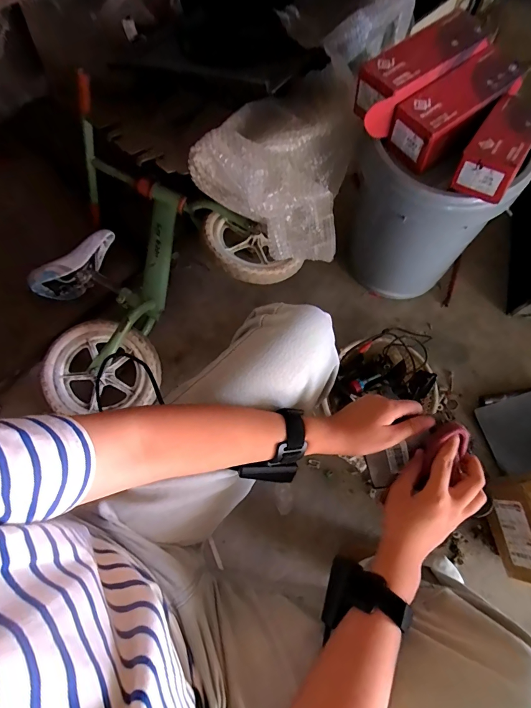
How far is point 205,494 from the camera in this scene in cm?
41.9

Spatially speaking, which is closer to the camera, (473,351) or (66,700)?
(66,700)

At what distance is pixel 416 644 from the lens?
339 mm

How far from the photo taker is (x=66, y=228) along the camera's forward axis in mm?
1144

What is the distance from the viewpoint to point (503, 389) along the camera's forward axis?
84.6cm

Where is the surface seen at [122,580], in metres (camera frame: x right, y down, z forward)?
(-0.116, 0.185, 0.288)

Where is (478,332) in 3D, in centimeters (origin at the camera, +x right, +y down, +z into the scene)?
(55.6, -5.3, 90.6)

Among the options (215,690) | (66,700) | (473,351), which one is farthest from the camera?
(473,351)

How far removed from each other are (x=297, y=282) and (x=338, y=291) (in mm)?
119

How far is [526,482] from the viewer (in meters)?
0.638

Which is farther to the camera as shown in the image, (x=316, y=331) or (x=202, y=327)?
(x=202, y=327)

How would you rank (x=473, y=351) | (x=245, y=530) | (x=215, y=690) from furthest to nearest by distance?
1. (x=473, y=351)
2. (x=245, y=530)
3. (x=215, y=690)

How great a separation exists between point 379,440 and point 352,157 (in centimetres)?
61.7

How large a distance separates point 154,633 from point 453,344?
2.951 feet

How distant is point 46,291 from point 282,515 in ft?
2.553

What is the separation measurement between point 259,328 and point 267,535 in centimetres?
55.9

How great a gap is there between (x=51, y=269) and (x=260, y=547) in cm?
78.6

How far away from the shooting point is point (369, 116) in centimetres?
59.6

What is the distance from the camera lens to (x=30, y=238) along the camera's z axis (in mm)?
1136

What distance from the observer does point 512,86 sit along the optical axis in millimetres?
612

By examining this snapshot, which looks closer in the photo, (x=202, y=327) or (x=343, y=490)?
(x=343, y=490)

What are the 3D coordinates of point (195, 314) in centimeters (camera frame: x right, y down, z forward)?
(-18.2, -9.9, 95.7)

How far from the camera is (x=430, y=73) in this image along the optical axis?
1.955ft
